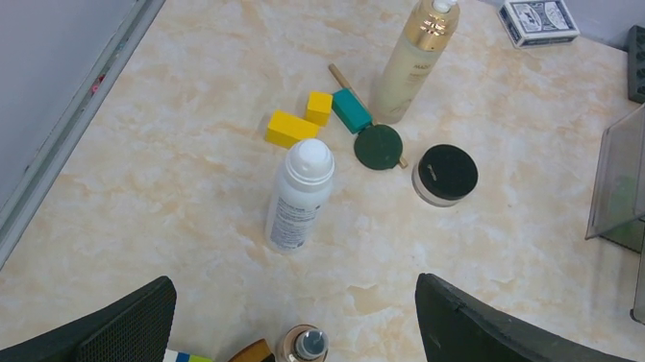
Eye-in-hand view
Input: If an object at the centre and the black round compact were listed from right to left, would the black round compact be listed after or before the centre object?
Output: before
Input: In which direction, leftward or rightward from the camera, would a sideways sweep of the black round compact bring it into contact with the small tan bottle at pixel (304, 347)?
Output: leftward
Input: If detections are sorted by top-left-origin y in ascending order, which comes first, the teal block at pixel (351, 108) or the black round compact?
Output: the teal block
